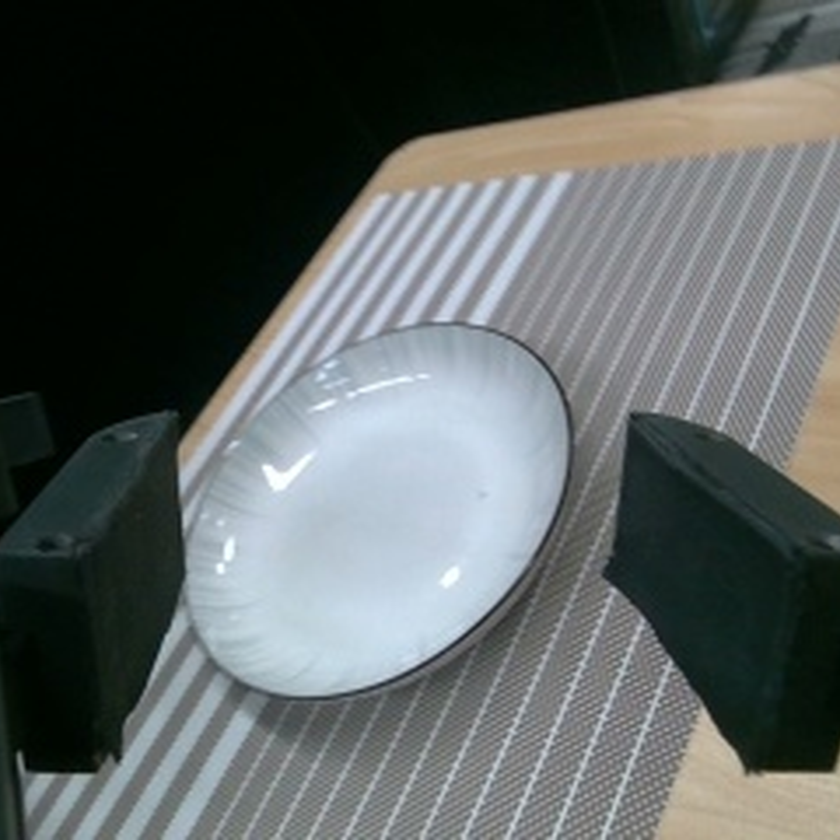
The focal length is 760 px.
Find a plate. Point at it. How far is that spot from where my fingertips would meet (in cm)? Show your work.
Where the fingertips would meet: at (398, 464), depth ~ 11.2 cm
Plate: at (379, 505), depth ~ 34.5 cm
Ahead = object depth - fingertip depth = 34.5 - 11.2 = 23.3 cm
Right of the fingertips ~ 1.0 cm
Down from the fingertips ~ 3.3 cm
Total distance = sqrt(ahead**2 + right**2 + down**2) = sqrt(23.3**2 + 1.0**2 + 3.3**2) = 23.6 cm
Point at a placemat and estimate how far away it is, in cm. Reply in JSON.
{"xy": [663, 271], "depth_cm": 34.0}
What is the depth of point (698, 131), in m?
0.390
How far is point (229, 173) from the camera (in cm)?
107.6
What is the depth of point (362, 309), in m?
0.452
